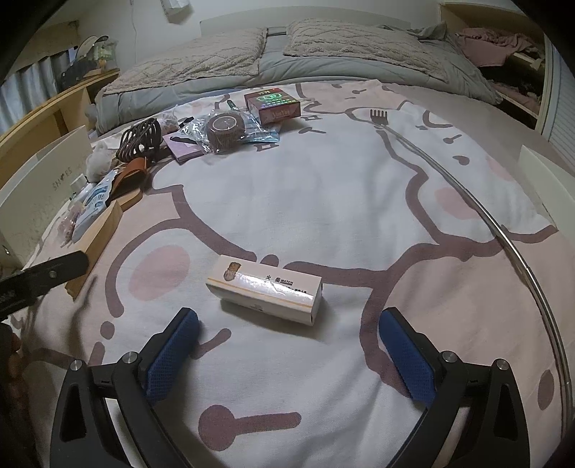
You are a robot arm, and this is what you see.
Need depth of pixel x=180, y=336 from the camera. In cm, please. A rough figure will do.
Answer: 9
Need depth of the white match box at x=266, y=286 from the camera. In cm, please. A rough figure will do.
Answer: 10
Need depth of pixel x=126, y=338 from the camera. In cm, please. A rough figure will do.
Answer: 10
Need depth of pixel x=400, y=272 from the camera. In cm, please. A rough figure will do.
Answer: 11
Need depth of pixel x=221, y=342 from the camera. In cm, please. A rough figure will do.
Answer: 10
